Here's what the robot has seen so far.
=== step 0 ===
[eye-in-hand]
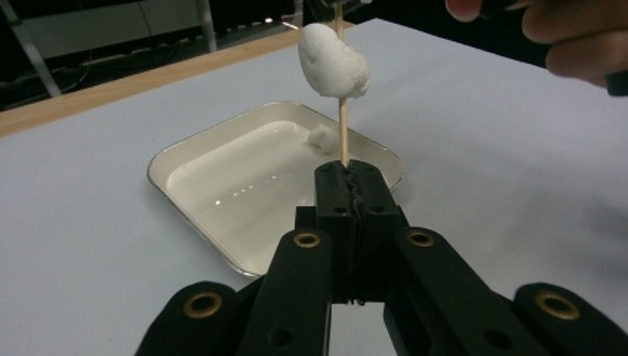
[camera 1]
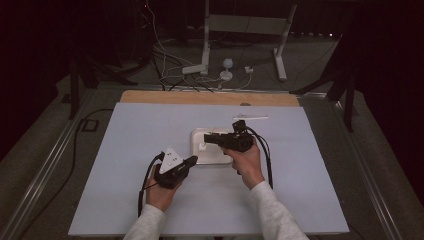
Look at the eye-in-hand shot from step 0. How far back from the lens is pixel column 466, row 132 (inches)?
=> 12.3
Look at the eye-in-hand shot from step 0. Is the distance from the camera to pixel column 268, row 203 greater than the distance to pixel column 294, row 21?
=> No
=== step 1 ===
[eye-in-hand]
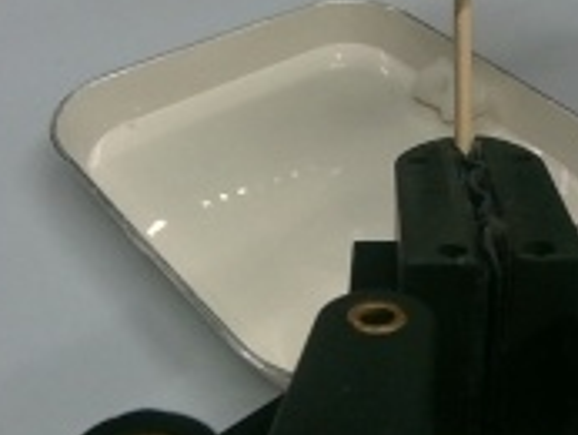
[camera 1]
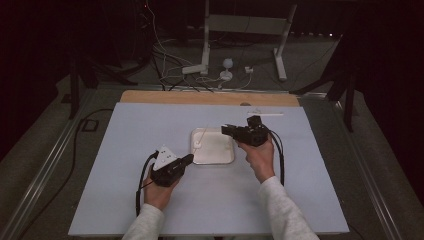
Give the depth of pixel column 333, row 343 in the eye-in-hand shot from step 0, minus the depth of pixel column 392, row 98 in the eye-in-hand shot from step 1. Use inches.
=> -4.7
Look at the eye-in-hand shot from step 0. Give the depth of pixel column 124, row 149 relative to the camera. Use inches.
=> 11.0
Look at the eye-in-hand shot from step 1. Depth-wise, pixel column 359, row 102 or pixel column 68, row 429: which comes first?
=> pixel column 68, row 429
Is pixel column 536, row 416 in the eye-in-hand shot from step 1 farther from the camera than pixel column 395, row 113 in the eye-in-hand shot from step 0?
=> No
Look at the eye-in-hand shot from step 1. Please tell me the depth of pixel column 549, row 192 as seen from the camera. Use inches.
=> 3.5
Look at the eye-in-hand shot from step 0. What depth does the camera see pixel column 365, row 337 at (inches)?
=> 6.6
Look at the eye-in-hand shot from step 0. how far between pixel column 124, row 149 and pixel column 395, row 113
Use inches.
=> 10.2
